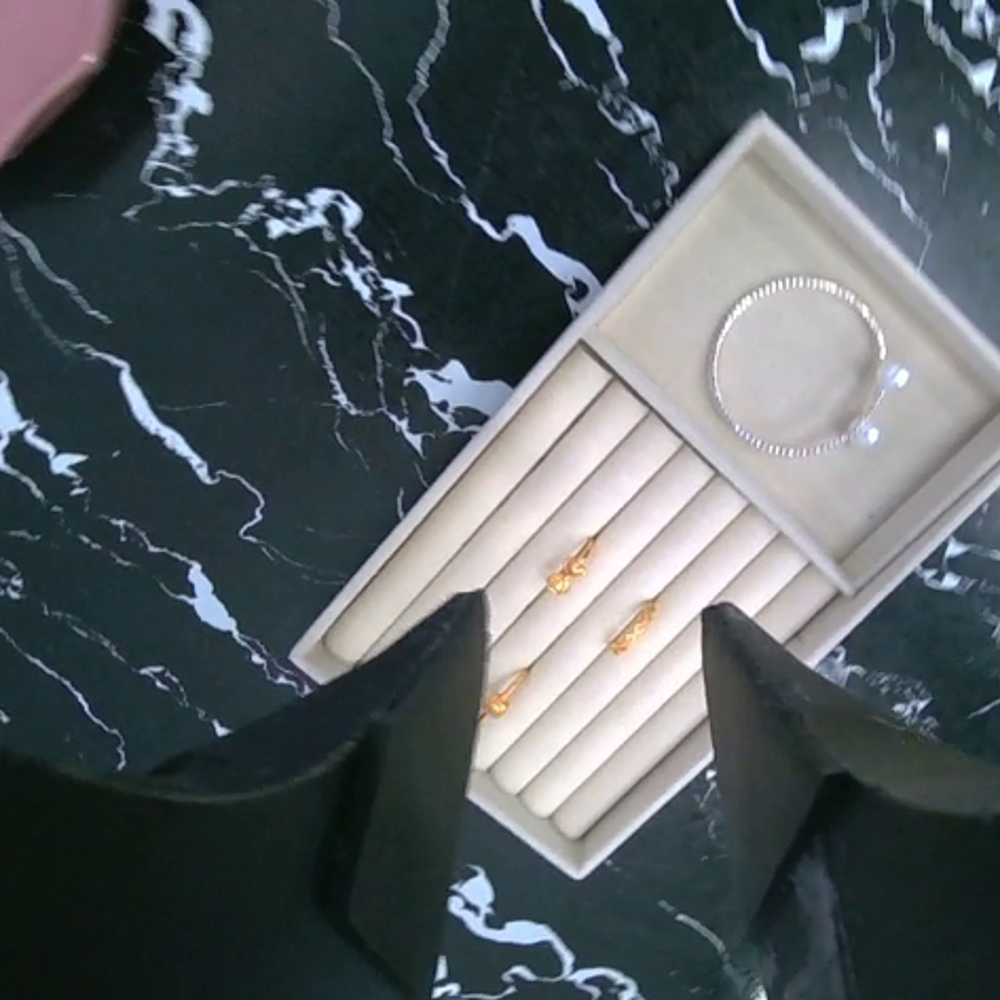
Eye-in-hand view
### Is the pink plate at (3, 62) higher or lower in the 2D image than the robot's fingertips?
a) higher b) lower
a)

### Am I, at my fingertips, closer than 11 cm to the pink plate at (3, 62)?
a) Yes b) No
b)

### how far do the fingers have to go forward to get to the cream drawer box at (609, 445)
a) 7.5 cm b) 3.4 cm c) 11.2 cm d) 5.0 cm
c)

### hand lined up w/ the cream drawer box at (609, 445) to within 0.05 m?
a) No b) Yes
a)

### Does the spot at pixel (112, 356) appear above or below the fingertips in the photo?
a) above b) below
a)

